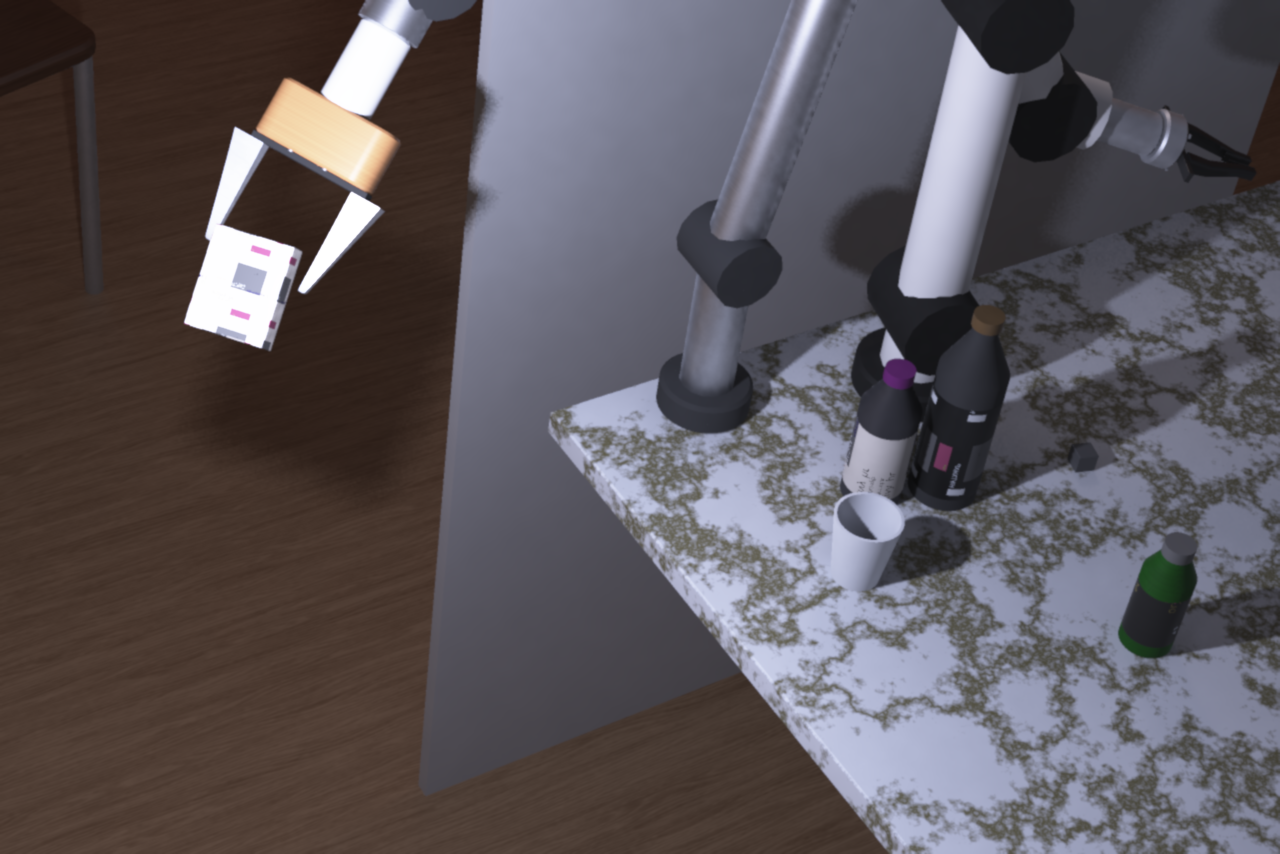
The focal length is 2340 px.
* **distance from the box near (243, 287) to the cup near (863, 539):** 2.0 ft
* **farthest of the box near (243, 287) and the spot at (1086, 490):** The spot at (1086, 490)
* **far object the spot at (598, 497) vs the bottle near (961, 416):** The spot at (598, 497)
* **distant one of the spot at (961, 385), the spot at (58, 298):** The spot at (58, 298)
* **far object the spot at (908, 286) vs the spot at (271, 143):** The spot at (908, 286)
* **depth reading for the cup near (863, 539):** 7.1 ft
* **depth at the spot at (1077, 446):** 7.8 ft
